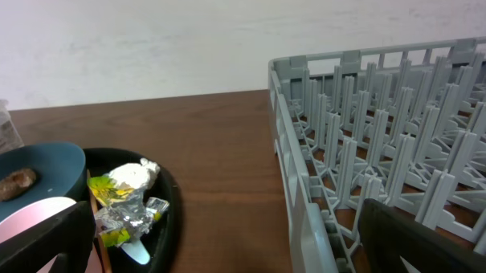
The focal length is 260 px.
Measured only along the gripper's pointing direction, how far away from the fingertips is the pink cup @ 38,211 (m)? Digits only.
0.102
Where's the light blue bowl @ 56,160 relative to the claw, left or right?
left
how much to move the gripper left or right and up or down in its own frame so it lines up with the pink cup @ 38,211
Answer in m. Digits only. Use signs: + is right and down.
(-0.165, 0.090)
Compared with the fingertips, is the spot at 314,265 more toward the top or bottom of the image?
bottom
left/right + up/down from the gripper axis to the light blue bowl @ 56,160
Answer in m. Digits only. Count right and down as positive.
(-0.266, 0.143)
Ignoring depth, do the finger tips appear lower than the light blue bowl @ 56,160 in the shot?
yes
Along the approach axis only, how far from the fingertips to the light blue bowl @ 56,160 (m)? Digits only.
0.271
